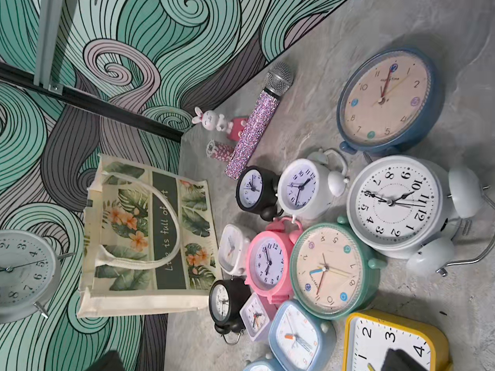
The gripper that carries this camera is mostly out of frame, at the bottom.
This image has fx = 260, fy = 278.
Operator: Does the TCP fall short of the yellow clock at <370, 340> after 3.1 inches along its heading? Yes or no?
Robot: Yes.
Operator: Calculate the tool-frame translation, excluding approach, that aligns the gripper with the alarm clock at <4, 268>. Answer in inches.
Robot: Left 12.5 inches / down 4.7 inches.
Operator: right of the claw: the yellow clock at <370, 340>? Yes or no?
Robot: Yes.
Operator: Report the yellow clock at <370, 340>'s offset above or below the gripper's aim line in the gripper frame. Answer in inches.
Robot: Down 7.2 inches.
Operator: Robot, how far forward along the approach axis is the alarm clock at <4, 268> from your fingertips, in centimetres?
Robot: 20.9 centimetres.
